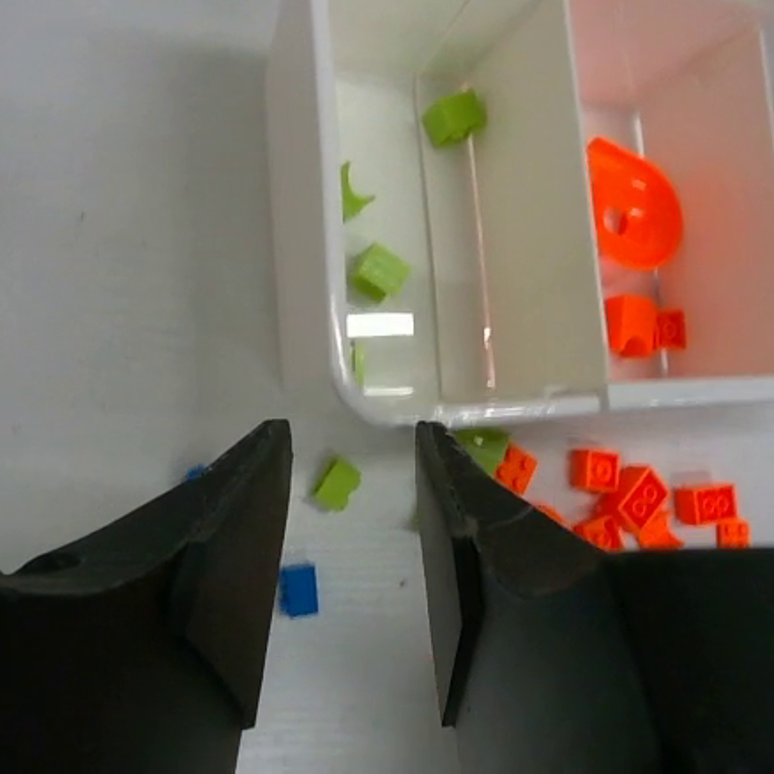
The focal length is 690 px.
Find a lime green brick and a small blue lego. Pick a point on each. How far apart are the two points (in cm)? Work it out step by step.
Lime green brick: at (340, 481), depth ≈ 23.2 cm
Small blue lego: at (297, 578), depth ≈ 22.3 cm
Gap across the image ≈ 3.3 cm
Depth gap = 23.2 - 22.3 = 0.9 cm
Distance = sqrt(gap across the image^2 + depth gap^2) = sqrt(3.3^2 + 0.9^2) = 3.4 cm
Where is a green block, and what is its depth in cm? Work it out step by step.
Pixel: (458, 115)
Edges: (426, 132), (483, 104)
Size in the image = sqrt((483 - 426)^2 + (132 - 104)^2) = 64 px
True size ≈ 2.3 cm
Distance = focal length * true size / size in the image = 690 * 2.3 / 64 = 24.8 cm
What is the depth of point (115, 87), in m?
0.226
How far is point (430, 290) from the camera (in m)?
0.258
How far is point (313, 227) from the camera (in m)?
0.163
